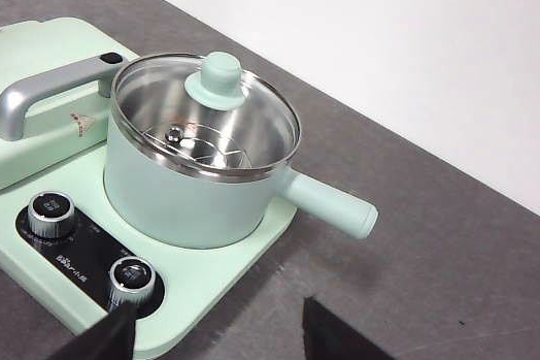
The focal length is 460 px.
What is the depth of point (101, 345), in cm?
9.5
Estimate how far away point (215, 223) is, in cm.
37.0
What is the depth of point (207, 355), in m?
0.384
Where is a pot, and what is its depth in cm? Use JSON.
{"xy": [170, 180], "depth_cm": 33.8}
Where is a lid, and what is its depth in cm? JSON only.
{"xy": [163, 91], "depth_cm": 42.2}
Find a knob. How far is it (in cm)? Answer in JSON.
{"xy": [51, 210], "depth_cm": 35.1}
